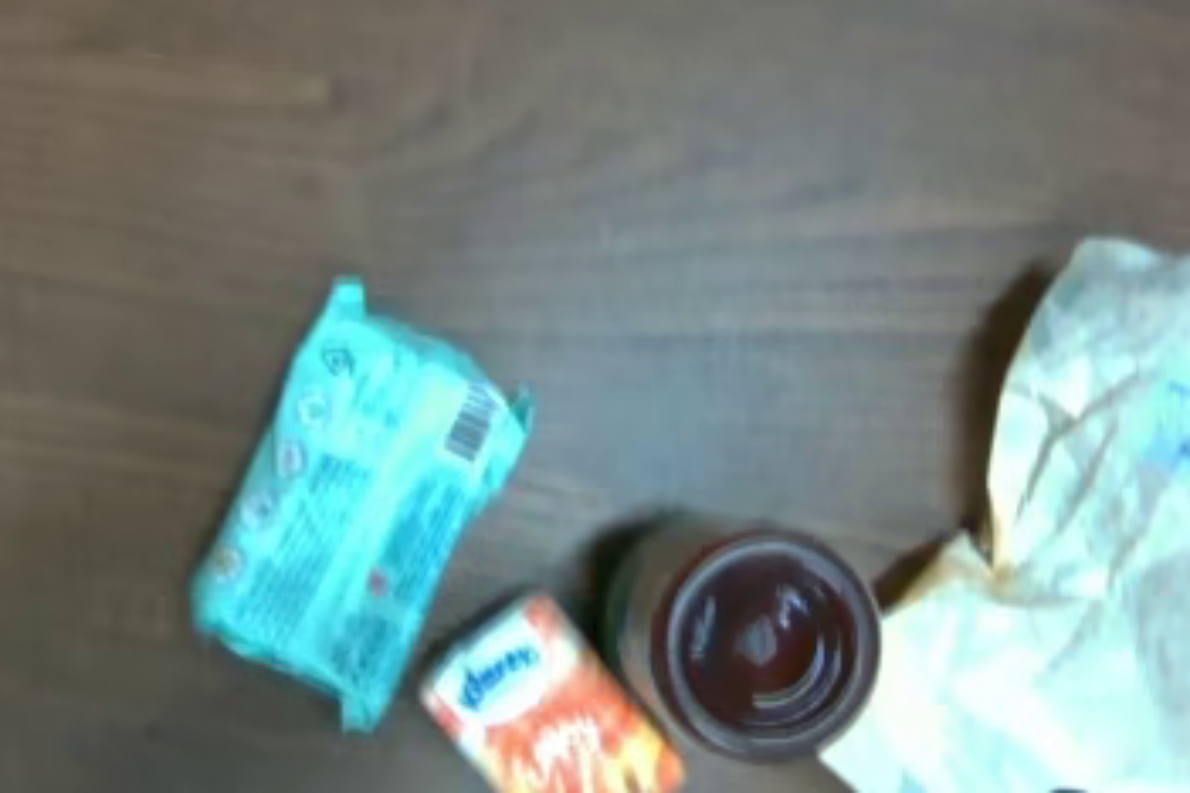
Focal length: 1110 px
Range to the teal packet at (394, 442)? That's 13.7 in.
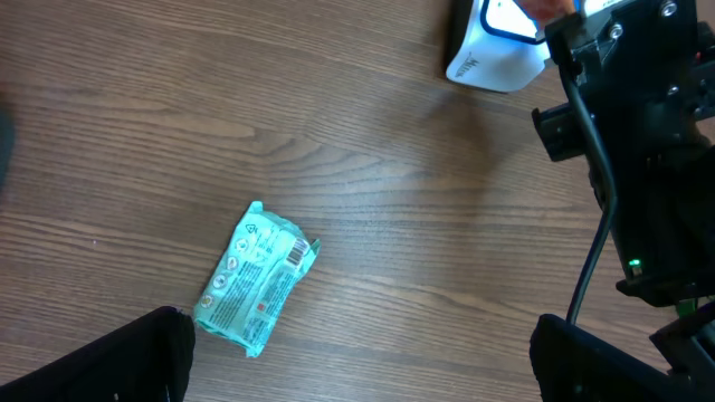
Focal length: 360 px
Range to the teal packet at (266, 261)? That's 13.1 in.
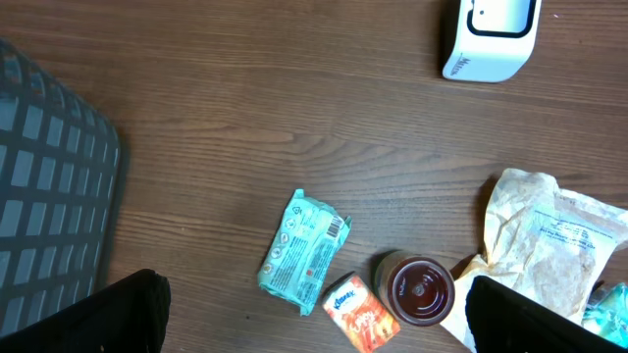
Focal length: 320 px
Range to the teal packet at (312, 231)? That's 14.5 in.
